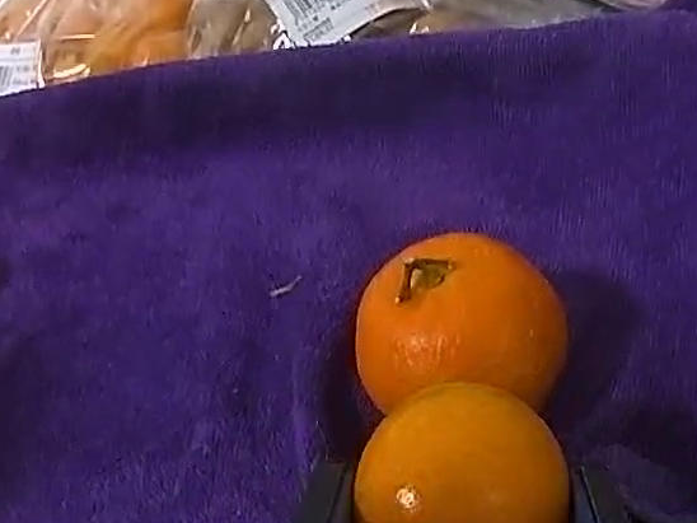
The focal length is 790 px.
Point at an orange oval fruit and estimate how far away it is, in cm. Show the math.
Location: (457, 311)
Edge pixels: (354, 323), (564, 320)
Apparent span = sqrt((564 - 354)^2 + (323 - 320)^2) = 210 px
Actual span ≈ 4.1 cm
Distance from the camera = focal length * actual span / apparent span = 790 * 4.1 / 210 = 15.4 cm
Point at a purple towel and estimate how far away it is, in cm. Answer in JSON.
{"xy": [117, 414], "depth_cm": 18.5}
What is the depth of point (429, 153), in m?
0.225
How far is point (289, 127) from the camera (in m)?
0.237
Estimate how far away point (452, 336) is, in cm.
14.5
